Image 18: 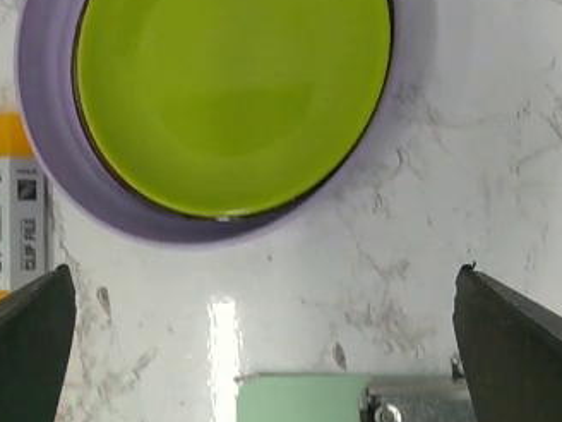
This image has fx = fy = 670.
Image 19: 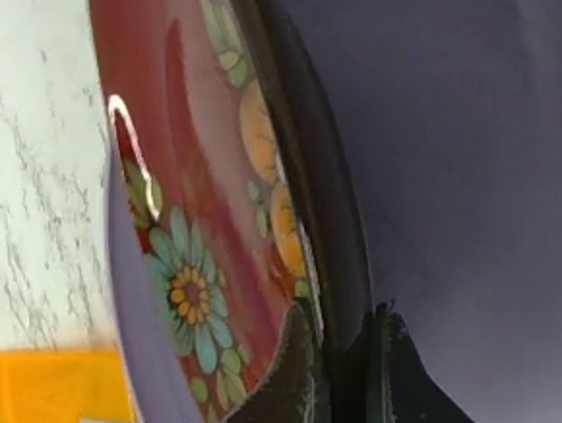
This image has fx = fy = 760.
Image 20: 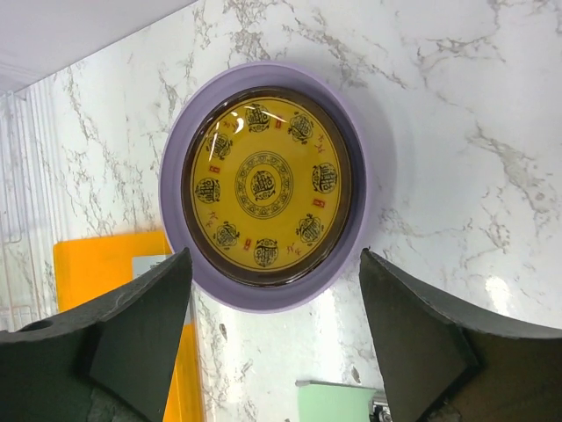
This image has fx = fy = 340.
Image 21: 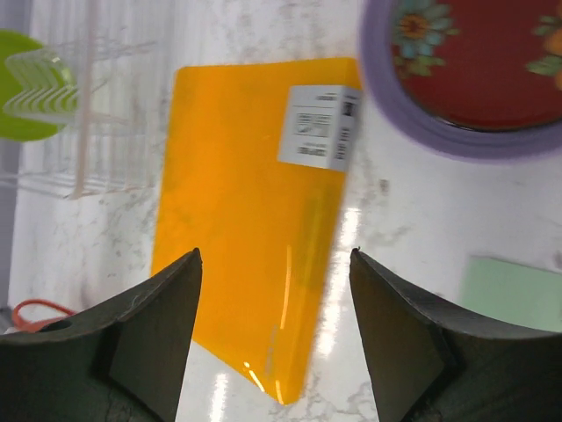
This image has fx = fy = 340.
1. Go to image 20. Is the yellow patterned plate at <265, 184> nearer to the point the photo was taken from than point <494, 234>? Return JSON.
{"estimate": false}
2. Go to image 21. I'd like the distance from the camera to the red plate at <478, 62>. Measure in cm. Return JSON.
{"estimate_cm": 23.7}
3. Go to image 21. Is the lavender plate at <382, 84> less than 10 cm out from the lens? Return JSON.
{"estimate": false}
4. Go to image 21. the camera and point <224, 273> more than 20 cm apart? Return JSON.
{"estimate": true}
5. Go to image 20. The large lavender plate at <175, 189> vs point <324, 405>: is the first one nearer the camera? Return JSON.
{"estimate": false}
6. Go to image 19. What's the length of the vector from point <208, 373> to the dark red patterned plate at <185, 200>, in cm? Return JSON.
{"estimate_cm": 5.3}
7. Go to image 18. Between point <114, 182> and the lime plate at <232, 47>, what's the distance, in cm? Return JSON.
{"estimate_cm": 8.9}
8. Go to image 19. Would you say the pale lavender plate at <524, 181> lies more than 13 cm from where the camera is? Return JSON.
{"estimate": true}
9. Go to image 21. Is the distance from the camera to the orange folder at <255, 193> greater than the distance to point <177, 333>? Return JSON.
{"estimate": true}
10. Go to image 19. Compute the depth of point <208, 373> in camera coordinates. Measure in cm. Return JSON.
{"estimate_cm": 22.5}
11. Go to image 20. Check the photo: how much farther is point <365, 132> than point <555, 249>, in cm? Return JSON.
{"estimate_cm": 5.3}
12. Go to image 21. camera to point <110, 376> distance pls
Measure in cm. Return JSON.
{"estimate_cm": 7.0}
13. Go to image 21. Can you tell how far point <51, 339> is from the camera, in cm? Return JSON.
{"estimate_cm": 5.9}
